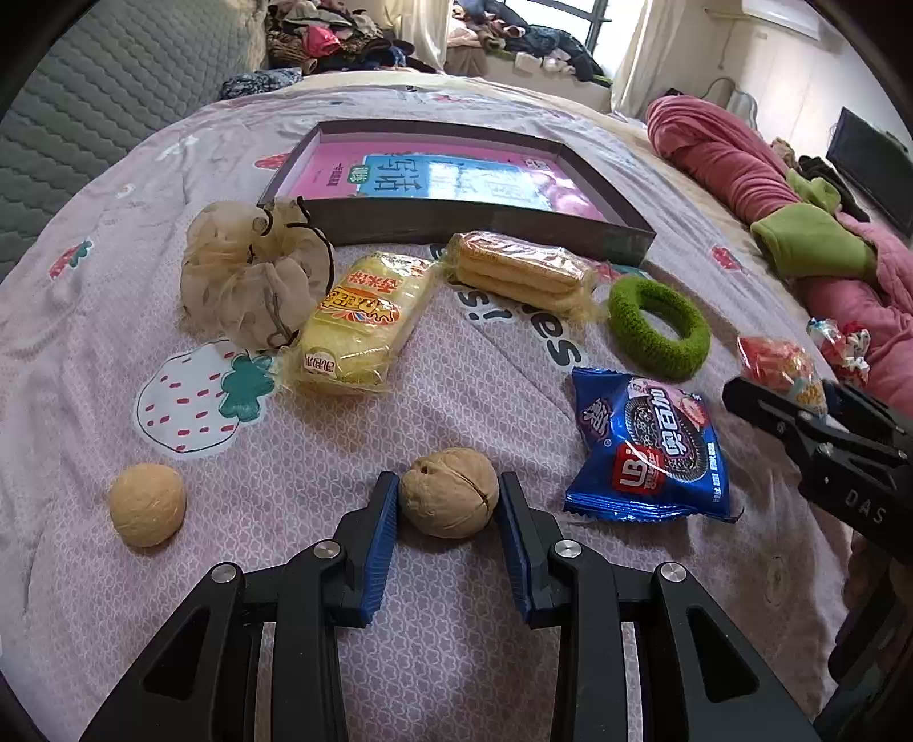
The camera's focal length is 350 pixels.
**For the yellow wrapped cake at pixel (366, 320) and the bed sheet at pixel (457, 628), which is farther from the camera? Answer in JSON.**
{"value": "yellow wrapped cake"}

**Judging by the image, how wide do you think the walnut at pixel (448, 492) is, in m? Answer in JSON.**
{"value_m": 0.031}

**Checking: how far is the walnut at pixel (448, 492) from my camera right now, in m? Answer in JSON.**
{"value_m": 0.101}

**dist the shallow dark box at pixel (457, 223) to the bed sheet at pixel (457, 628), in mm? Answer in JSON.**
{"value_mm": 221}

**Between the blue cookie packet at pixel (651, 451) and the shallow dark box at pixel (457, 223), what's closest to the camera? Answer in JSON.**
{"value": "blue cookie packet"}

